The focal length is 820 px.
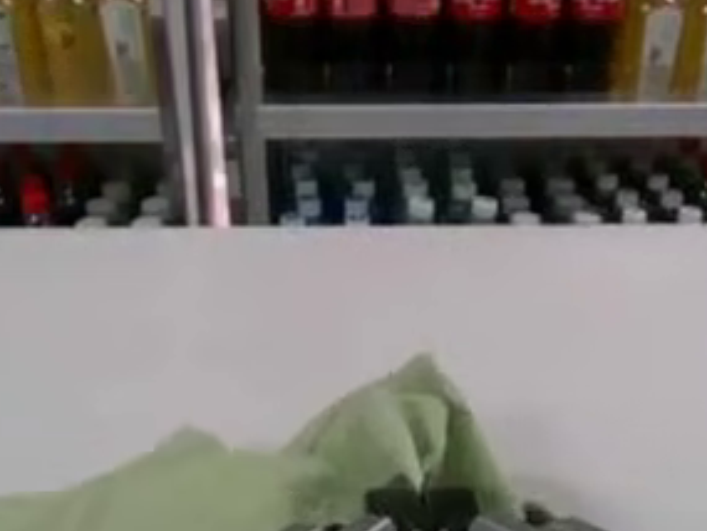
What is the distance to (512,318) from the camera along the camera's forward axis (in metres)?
0.395

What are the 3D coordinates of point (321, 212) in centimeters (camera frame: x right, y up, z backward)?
(-4.1, 7.0, -112.1)

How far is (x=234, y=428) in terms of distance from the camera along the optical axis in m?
0.321

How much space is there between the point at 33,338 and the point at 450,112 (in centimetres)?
67.9

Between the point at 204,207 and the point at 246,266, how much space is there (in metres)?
0.457

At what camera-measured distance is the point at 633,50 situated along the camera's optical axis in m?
0.980

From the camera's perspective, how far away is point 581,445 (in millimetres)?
308

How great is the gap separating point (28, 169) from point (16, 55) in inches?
8.80

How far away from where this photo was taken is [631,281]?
0.430m

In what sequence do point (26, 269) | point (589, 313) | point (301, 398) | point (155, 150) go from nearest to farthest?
point (301, 398)
point (589, 313)
point (26, 269)
point (155, 150)

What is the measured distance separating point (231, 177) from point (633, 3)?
20.07 inches

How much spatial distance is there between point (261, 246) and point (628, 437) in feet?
0.773

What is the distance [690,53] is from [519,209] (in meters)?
0.277

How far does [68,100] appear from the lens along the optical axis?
3.261ft

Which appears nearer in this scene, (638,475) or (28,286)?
(638,475)

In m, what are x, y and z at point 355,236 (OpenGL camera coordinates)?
(0.002, 0.016, -0.478)

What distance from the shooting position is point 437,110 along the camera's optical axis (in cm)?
97.1

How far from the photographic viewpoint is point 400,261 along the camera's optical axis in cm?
44.9

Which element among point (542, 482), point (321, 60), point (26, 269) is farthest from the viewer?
point (321, 60)

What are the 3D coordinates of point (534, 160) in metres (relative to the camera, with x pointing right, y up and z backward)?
(0.276, 0.158, -1.246)

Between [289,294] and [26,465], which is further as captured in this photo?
[289,294]

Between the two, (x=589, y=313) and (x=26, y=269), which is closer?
(x=589, y=313)

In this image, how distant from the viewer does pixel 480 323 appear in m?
0.390
